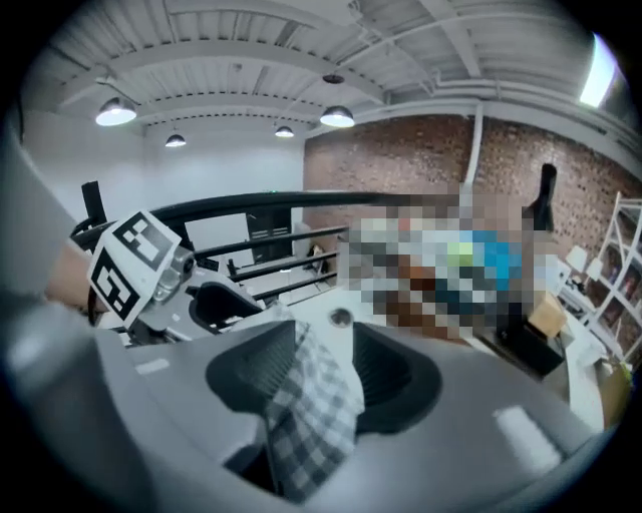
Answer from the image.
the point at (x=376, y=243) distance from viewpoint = 0.73 metres.
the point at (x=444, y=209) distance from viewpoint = 2.00 metres.
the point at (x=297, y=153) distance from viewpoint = 5.42 metres.
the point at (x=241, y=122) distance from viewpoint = 3.78 metres.
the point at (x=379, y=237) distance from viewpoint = 0.74 metres.
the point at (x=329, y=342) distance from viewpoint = 0.29 metres.
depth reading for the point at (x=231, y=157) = 4.20 metres.
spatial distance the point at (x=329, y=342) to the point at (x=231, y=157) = 6.00 metres.
